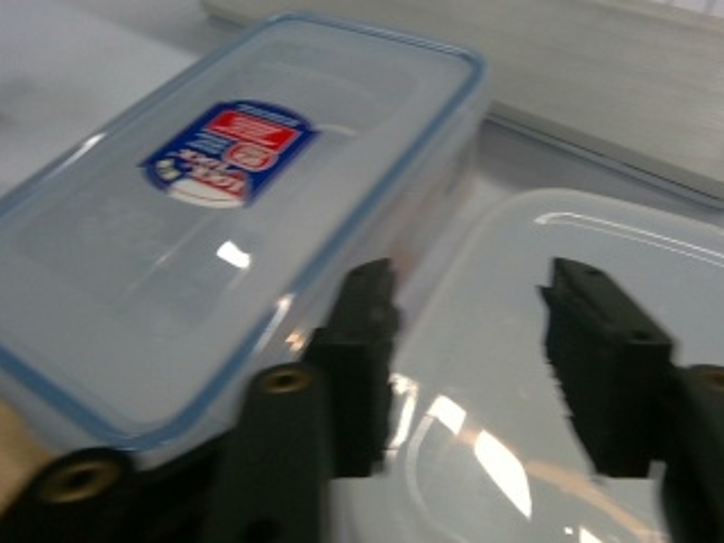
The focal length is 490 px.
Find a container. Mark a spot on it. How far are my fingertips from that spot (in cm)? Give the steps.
Where the fingertips would meet: at (467, 299), depth ≈ 11.2 cm
Container: at (148, 272), depth ≈ 15.0 cm
Ahead = object depth − fingertip depth = 15.0 − 11.2 = 3.8 cm
Right of the fingertips ≈ -9.5 cm
Down from the fingertips ≈ -0.6 cm
Total distance = √(ahead² + right² + down²) = √(3.8² + (-9.5)² + (-0.6)²) = 10.2 cm
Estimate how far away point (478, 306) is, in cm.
21.4
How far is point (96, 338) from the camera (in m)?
0.137
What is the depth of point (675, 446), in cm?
6.9
